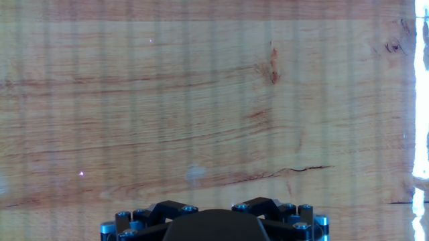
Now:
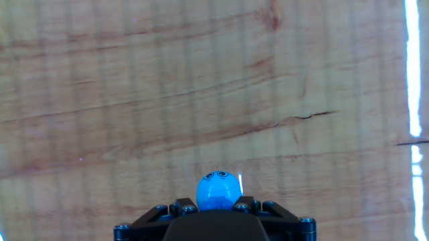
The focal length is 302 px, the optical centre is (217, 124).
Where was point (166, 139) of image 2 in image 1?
[161, 182]
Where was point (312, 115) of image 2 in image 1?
[307, 168]
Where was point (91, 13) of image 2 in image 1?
[98, 57]
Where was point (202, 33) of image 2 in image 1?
[203, 82]
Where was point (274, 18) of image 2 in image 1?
[273, 72]
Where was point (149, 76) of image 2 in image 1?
[149, 120]
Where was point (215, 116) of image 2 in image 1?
[211, 162]
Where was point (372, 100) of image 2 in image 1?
[367, 157]
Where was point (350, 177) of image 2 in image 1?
[342, 232]
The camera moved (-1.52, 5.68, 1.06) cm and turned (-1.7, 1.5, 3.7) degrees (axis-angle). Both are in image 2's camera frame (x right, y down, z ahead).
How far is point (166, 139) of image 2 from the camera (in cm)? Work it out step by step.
Match in image 1: (161, 182)
Lens distortion: small
Without the rotation = (161, 182) rotated by (1.7, -1.5, -3.7) degrees = (157, 177)
Parallax in y = 177 - 139 = 38 px
Pixels from centre = 177 - 124 = 53 px
Depth = (focal length * move down - pixels from centre * move ahead) / parallax = (302 * 5.68 - 53 * 1.06) / 38 = (1715.36 - 56.18) / 38 = 1659.18 / 38 = 43.7 cm
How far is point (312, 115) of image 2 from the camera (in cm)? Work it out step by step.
Match in image 1: (307, 168)
Lens distortion: small
Without the rotation = (307, 168) rotated by (1.7, -1.5, -3.7) degrees = (300, 153)
Parallax in y = 153 - 115 = 38 px
Pixels from centre = 153 - 124 = 29 px
Depth = (focal length * move down - pixels from centre * move ahead) / parallax = (302 * 5.68 - 29 * 1.06) / 38 = (1715.36 - 30.74) / 38 = 1684.62 / 38 = 44.3 cm
